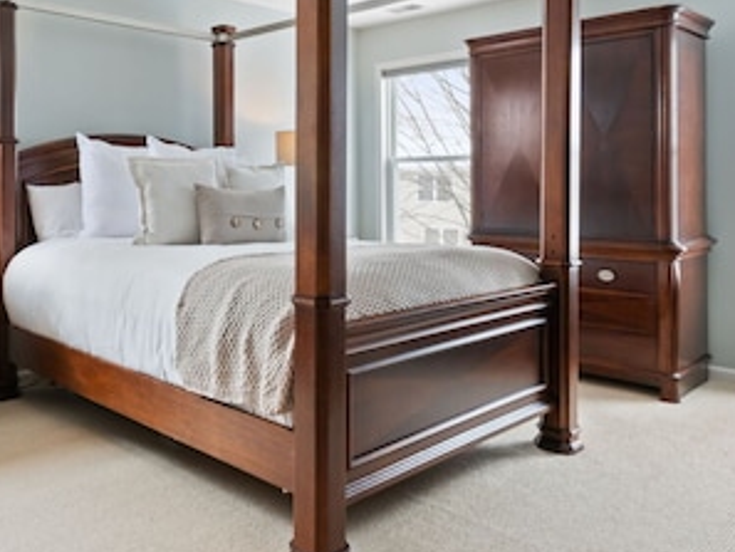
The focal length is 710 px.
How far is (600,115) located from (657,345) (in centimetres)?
126

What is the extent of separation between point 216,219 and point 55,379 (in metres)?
1.08

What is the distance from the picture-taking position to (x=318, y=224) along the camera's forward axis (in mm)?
1971

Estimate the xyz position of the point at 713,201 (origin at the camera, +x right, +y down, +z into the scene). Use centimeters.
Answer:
(190, -46, 454)

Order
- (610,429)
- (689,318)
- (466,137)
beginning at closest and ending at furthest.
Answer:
(610,429) < (689,318) < (466,137)

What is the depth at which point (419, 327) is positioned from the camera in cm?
246

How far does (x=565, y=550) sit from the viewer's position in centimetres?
244

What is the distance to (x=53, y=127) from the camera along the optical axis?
3750mm

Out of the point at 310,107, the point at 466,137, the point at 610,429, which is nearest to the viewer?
the point at 310,107

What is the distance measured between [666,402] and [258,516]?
248cm

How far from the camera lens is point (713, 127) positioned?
4.47m

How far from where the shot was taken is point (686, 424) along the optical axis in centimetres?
376

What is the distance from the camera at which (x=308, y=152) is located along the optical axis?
6.47ft

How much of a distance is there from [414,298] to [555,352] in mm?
1018

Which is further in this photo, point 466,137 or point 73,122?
point 466,137

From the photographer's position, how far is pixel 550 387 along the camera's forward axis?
3.26 meters

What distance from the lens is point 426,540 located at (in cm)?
243

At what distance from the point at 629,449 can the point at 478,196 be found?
1.91 meters

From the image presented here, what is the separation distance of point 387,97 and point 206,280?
3.82 meters

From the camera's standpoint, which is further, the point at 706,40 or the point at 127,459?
the point at 706,40

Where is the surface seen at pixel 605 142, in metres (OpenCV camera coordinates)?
(1.27, -0.77, 4.25)

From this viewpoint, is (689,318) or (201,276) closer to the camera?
(201,276)

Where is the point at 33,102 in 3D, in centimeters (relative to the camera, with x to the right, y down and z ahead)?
(-189, -97, 364)
